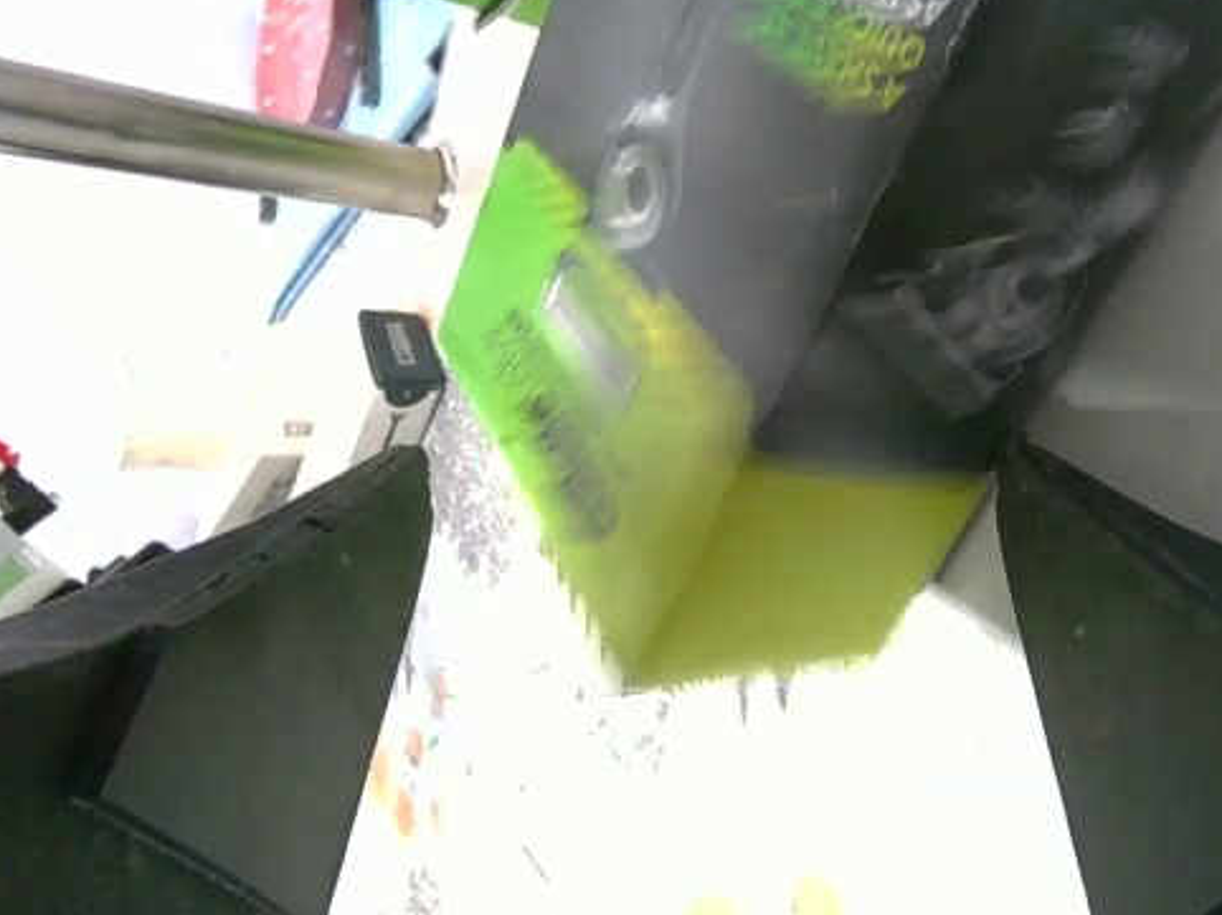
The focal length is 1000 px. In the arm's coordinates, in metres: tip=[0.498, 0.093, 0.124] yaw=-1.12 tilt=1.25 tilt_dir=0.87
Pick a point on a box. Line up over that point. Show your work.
Box: at (916, 1)
Where the gripper would land: (714, 468)
Gap right in the picture: about 0.052 m
Gap up in the picture: about 0.049 m
Picture right, in the arm's axes = (cos(yaw), sin(yaw)) = (cos(-1.12), sin(-1.12)) = (0.436, -0.900)
Picture up, in the arm's axes = (-sin(yaw), cos(yaw)) = (0.900, 0.436)
Move = gap right * picture right + gap up * picture up = 0.052 * (0.436, -0.900) + 0.049 * (0.900, 0.436) = (0.067, -0.025) m
Target = tip + move = (0.498, 0.093) + (0.067, -0.025) = (0.565, 0.068) m
Length of the move = sqrt(0.067^2 + (-0.025)^2) = 0.072 m
Already lined up (within 0.02 m)? 0.072 >= 0.02, so no
